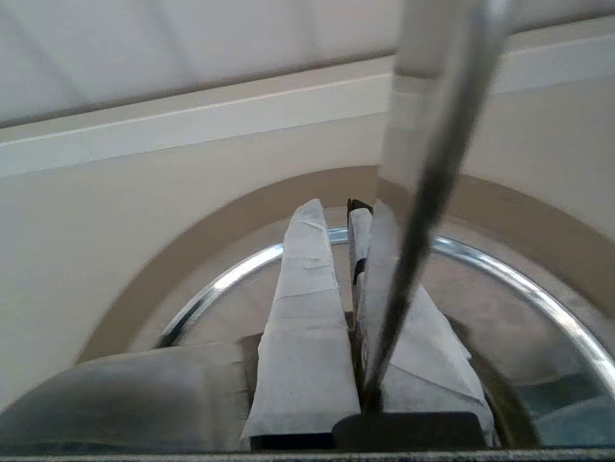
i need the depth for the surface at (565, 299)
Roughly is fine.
Maybe 19 centimetres.
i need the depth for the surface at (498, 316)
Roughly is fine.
Maybe 19 centimetres.
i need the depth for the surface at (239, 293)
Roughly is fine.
Maybe 22 centimetres.
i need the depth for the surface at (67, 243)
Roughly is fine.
Maybe 26 centimetres.
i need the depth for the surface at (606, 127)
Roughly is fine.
Maybe 23 centimetres.
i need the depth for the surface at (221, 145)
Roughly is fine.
Maybe 27 centimetres.
